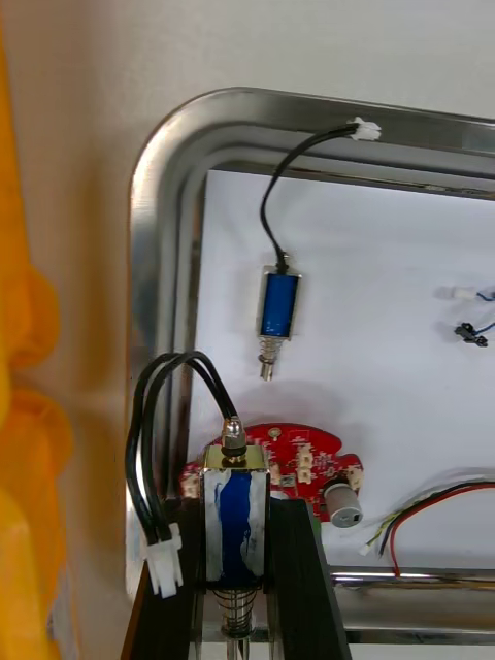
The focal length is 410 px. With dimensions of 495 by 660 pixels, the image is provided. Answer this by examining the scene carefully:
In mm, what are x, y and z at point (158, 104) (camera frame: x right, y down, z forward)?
(-31, -84, 158)

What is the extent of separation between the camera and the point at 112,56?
15.2 cm

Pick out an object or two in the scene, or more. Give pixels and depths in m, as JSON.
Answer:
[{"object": "metal tray", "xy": [155, 206], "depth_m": 0.142}, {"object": "circuit board", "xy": [299, 449], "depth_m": 0.191}]

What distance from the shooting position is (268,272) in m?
0.18

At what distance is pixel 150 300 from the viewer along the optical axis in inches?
6.04

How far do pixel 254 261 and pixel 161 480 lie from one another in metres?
0.11

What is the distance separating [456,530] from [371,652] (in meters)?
0.11

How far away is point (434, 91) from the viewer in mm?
163

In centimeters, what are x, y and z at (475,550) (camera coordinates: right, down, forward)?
(14.2, 13.7, 23.9)

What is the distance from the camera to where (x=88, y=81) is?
154 mm

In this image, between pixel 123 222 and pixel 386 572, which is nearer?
pixel 123 222

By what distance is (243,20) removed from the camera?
15.1 cm

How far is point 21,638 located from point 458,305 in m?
0.23

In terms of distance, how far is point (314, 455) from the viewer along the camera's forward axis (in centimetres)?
19.5

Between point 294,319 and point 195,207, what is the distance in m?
0.07

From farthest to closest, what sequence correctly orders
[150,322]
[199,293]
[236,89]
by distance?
[199,293] → [150,322] → [236,89]

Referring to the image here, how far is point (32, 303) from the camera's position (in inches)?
6.88
